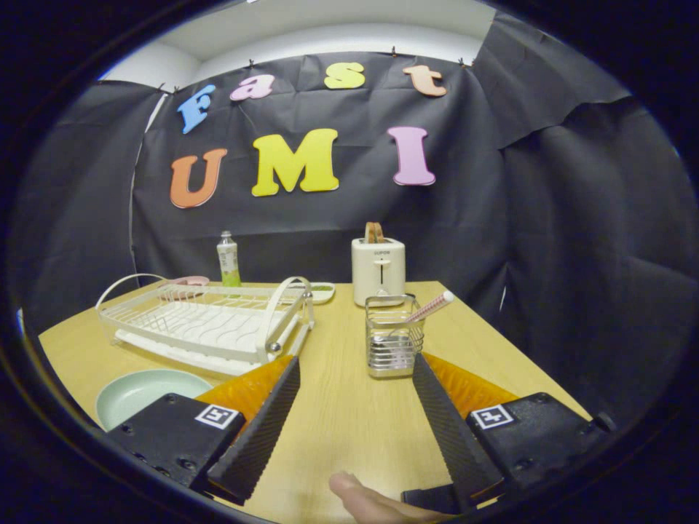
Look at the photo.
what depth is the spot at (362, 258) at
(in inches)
20.5 in
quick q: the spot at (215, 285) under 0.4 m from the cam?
no
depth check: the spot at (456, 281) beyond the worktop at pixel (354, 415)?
yes
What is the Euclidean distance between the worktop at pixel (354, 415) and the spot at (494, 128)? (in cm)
119.9 cm
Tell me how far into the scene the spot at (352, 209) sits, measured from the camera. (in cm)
84.0 cm
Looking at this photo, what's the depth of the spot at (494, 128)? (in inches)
28.3 in
